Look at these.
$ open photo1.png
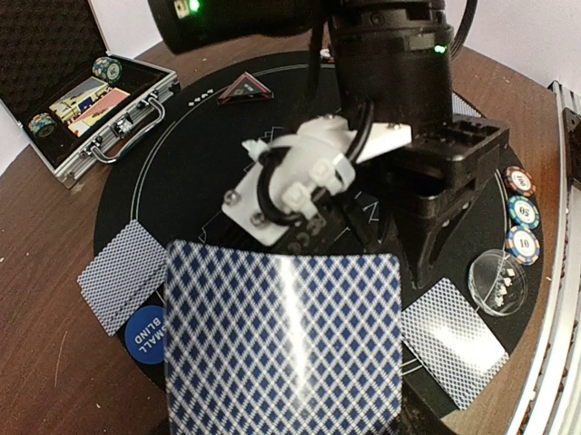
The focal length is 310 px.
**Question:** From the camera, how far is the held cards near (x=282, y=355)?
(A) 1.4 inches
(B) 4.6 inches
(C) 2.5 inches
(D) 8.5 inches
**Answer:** C

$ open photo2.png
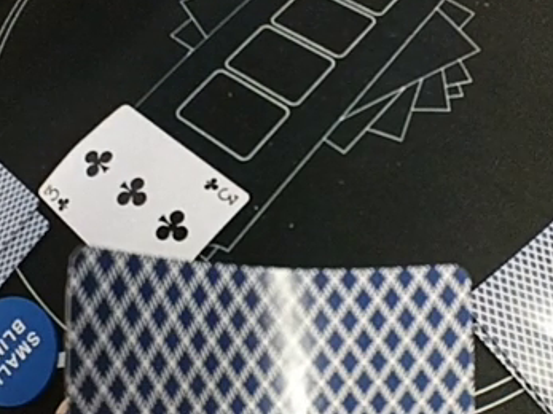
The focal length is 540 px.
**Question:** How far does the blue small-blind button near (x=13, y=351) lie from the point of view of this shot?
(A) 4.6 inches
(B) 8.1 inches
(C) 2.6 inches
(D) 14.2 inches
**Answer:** B

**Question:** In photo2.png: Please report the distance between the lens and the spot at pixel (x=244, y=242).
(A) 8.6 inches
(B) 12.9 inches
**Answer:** A

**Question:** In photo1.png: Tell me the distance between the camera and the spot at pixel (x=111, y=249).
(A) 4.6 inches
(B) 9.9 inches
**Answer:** B

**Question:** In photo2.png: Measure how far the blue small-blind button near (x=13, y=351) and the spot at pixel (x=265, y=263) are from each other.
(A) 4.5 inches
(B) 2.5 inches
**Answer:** A

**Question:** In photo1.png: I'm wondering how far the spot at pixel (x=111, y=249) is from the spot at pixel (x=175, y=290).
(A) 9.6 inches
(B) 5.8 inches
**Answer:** A

